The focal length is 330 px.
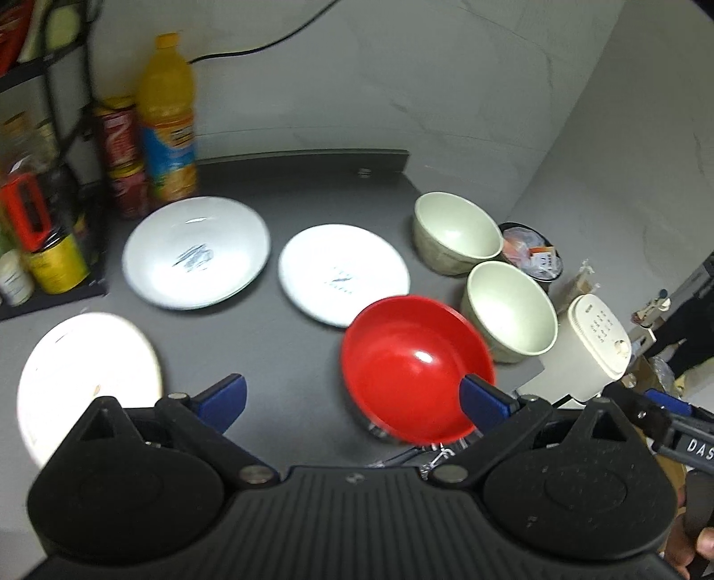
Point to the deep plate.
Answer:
(197, 259)

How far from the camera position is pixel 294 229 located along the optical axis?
495 mm

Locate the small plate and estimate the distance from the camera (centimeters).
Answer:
[344,272], 45.5 centimeters

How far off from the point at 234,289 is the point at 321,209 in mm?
228

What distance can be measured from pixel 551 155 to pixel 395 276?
799 millimetres

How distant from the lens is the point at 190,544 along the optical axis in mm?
37

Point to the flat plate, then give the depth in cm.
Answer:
(89, 375), 27.6 cm

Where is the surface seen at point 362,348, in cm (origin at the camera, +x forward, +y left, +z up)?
(35.1, -0.8, -5.5)

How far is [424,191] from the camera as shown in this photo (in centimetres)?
78.6

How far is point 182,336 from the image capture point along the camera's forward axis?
34.8 centimetres

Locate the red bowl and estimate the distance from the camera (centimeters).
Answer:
(415, 370), 37.4 centimeters

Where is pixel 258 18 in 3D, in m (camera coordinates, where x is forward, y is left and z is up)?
(0.325, 0.134, 0.387)

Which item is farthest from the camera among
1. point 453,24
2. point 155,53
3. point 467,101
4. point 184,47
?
point 467,101

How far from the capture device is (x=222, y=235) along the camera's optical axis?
438 mm

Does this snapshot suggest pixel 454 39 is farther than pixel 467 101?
No

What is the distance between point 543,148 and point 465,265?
683mm

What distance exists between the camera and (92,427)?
67 mm

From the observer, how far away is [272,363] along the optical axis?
14.09 inches

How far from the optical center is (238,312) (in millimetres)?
385

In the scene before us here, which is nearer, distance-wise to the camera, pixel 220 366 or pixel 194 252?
pixel 220 366

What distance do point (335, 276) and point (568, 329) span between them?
1.521ft
